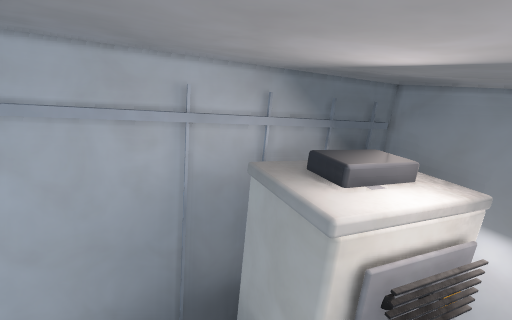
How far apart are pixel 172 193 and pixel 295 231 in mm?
873

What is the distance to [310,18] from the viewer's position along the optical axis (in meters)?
0.504

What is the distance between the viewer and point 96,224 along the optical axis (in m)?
1.499

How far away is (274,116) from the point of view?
178.3 cm

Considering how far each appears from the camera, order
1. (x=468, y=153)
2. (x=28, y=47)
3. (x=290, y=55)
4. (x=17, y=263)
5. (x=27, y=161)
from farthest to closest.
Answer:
(x=468, y=153) → (x=17, y=263) → (x=27, y=161) → (x=28, y=47) → (x=290, y=55)

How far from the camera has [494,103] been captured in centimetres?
161.0

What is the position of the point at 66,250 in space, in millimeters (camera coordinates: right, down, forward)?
(-1017, 486, 1471)

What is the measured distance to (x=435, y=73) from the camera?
3.846 feet

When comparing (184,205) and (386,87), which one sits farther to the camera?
(386,87)

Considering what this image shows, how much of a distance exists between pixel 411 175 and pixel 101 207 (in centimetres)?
160.1

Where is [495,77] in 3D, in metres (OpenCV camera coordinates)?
(0.963, -0.332, 1.102)

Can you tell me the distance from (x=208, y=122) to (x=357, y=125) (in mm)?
1122

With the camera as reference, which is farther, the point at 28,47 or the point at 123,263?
the point at 123,263

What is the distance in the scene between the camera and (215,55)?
134.6cm

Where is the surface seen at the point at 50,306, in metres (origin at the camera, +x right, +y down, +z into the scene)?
(-1.136, 0.810, 1.515)

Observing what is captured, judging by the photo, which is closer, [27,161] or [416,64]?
[416,64]

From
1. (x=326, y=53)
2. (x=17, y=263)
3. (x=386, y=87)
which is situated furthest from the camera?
(x=386, y=87)

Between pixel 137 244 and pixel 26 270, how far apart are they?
0.531 m

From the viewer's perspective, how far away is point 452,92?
5.953 ft

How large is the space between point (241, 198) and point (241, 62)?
865 mm

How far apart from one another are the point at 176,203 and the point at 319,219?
3.396 ft

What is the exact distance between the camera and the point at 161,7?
53.3cm

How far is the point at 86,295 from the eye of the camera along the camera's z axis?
158.2 centimetres
